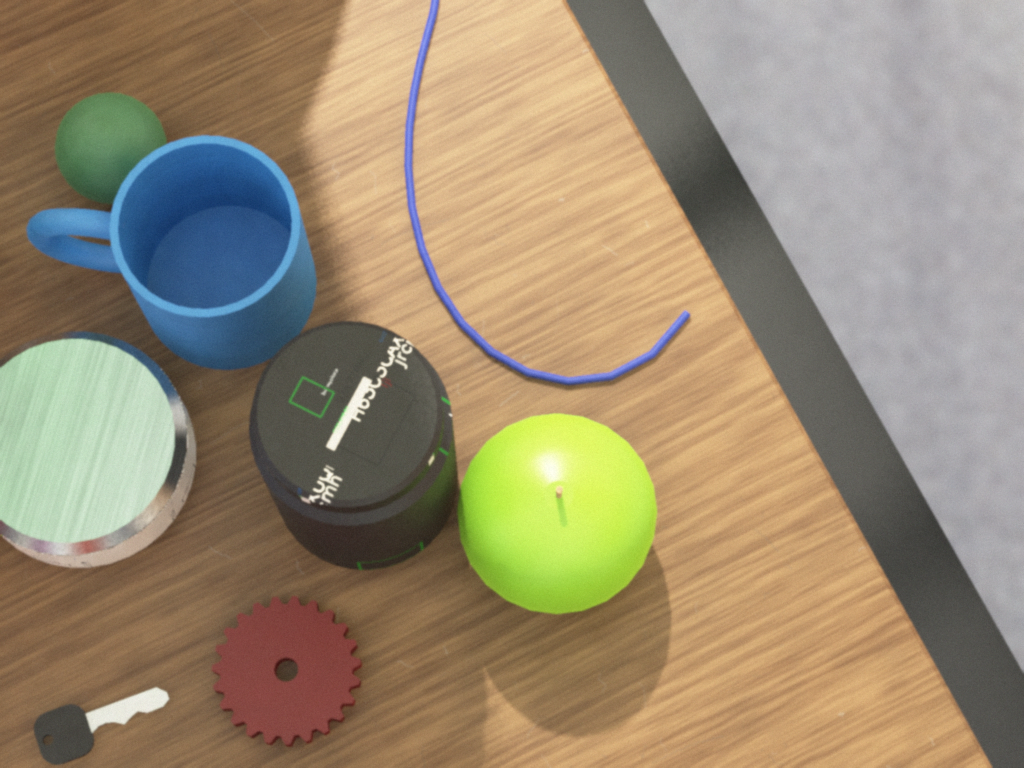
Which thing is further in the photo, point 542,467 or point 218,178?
point 218,178

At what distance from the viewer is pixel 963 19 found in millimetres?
1232

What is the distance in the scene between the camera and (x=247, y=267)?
0.925 metres

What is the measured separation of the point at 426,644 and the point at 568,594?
7.2 cm

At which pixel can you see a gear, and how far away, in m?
(274,647), 0.884 m

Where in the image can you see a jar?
(355, 444)

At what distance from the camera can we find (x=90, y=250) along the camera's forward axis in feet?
2.969

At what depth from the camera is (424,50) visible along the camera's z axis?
0.948m

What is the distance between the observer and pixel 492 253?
3.055ft

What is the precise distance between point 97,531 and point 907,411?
3.028 ft

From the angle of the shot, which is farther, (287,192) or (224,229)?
(224,229)

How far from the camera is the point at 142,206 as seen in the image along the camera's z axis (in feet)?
2.898

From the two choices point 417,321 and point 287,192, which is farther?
point 417,321

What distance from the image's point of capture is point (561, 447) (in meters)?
0.847

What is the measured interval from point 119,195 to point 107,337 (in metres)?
0.061

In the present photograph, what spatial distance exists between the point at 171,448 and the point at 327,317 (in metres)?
0.088

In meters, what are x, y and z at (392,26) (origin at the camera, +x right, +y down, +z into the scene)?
(-0.048, -0.143, 0.954)

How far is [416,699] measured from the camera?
0.889 meters

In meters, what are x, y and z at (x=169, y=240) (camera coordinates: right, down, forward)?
(-0.133, -0.056, 0.928)
